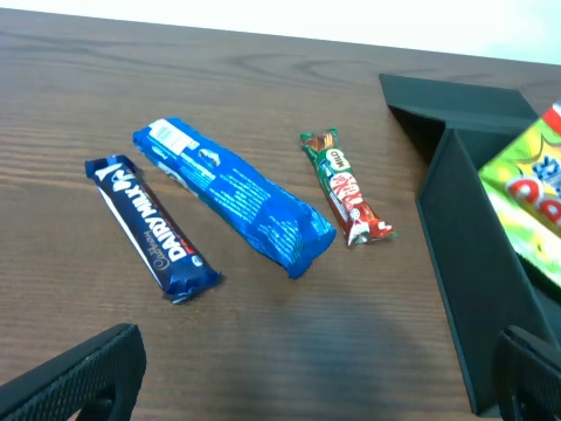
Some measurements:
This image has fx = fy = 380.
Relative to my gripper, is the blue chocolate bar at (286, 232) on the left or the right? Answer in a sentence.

Compared with the jaws, the blue chocolate bar at (286, 232) is off to the left.

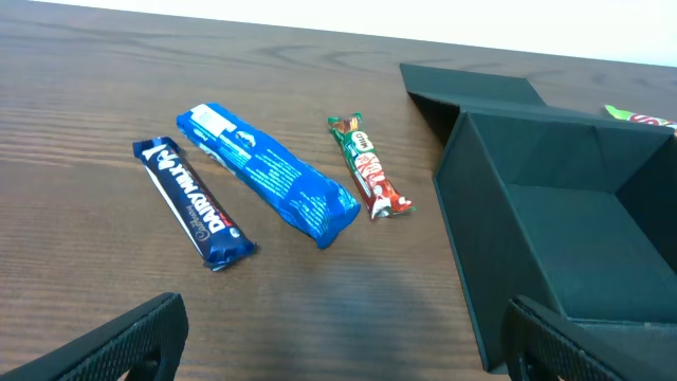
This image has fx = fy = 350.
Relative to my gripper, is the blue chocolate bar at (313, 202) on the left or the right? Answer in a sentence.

Compared with the jaws, the blue chocolate bar at (313, 202) is off to the left.

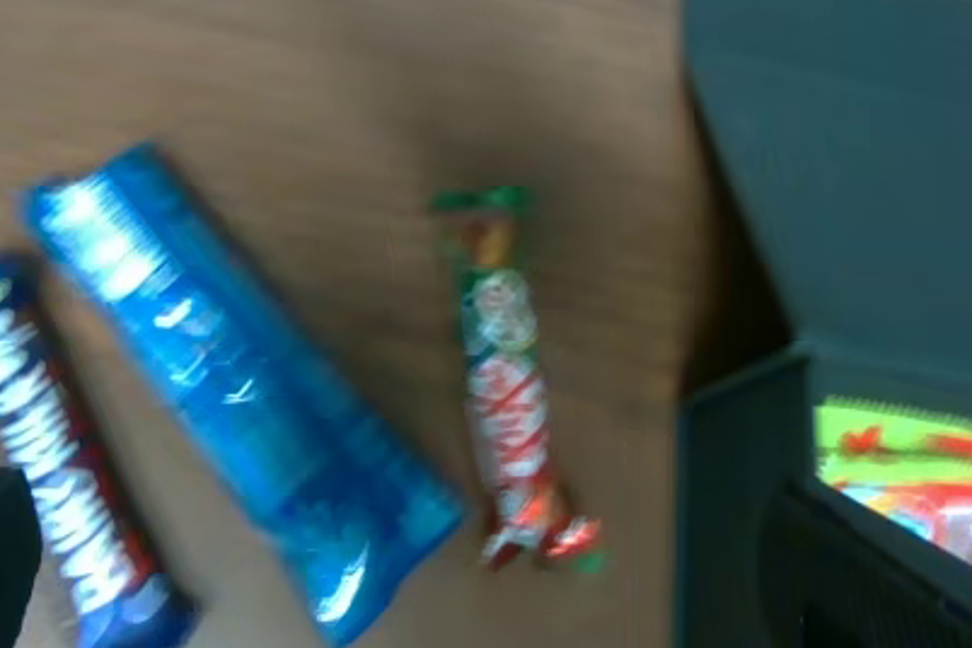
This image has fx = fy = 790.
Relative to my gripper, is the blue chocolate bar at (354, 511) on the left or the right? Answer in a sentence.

Compared with the jaws, the blue chocolate bar at (354, 511) is off to the left.

